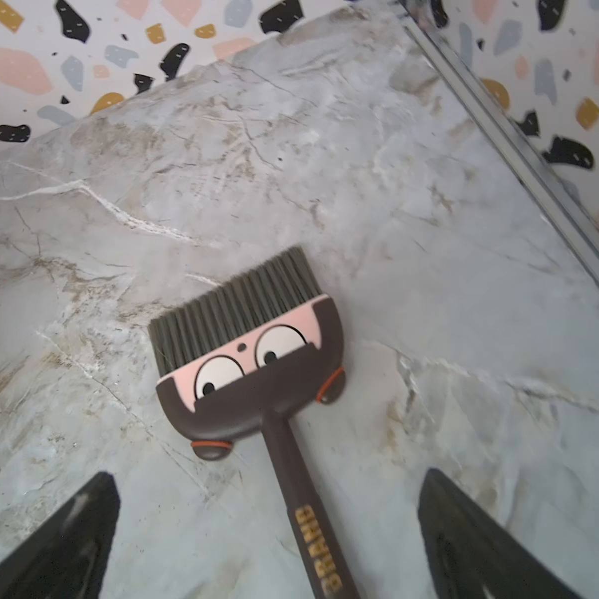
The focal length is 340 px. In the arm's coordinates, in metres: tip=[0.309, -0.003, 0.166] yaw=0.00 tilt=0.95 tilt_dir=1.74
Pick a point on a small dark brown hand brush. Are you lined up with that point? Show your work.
Small dark brown hand brush: pixel (252, 358)
Going straight down, the gripper lands at: (312, 481)
Gap right in the image ~ -0.040 m
Gap up in the image ~ 0.077 m
Image right, in the arm's axes = (cos(yaw), sin(yaw)) = (cos(0.00), sin(0.00)) = (1.000, 0.000)
Image up, in the arm's axes = (-sin(yaw), cos(yaw)) = (0.000, 1.000)
Move = gap right * image right + gap up * image up = -0.040 * (1.000, 0.000) + 0.077 * (0.000, 1.000) = (-0.040, 0.077) m
Goal = tip + move = (0.309, -0.003) + (-0.040, 0.077) = (0.269, 0.074) m
Length of the move = sqrt((-0.040)**2 + 0.077**2) = 0.087 m
Lined up (within 0.02 m)? 0.087 >= 0.02, so no
